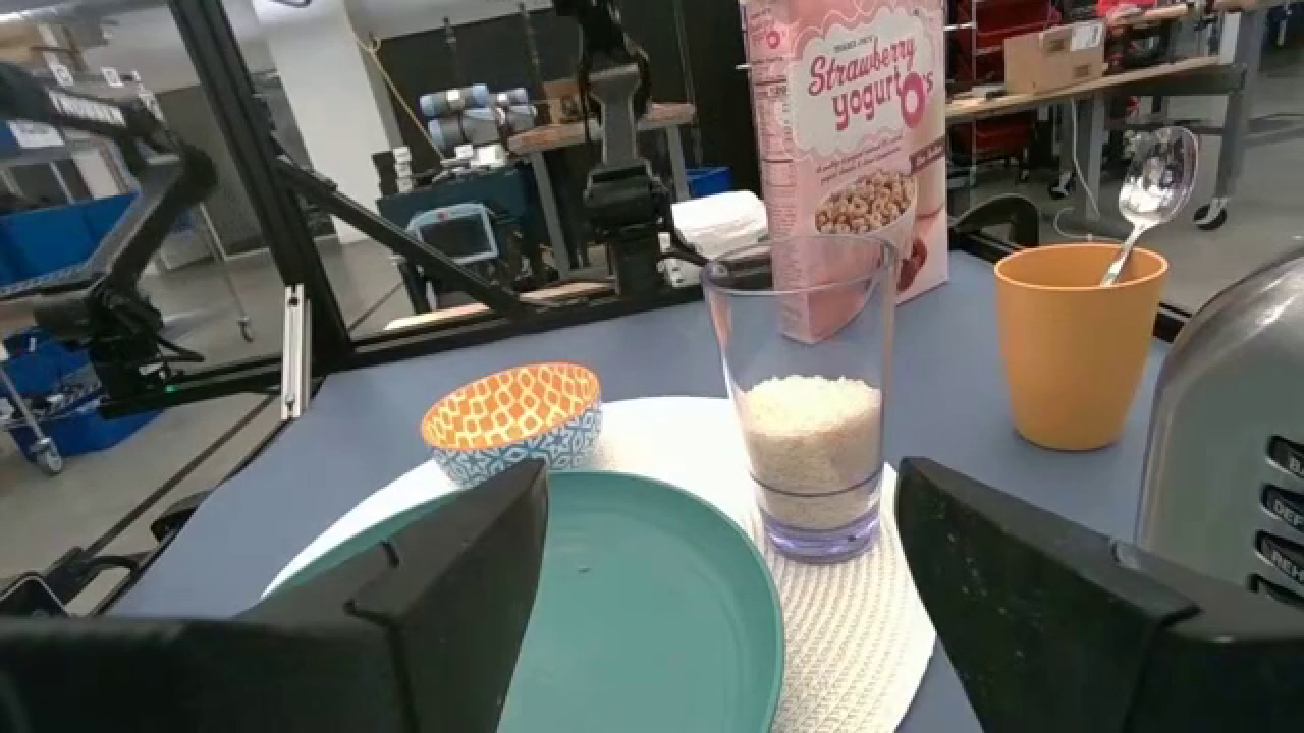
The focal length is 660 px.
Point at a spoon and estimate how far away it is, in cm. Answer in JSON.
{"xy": [1146, 180], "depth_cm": 35.2}
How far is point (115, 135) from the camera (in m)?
0.685
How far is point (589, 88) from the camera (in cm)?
82.1
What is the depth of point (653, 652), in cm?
27.4
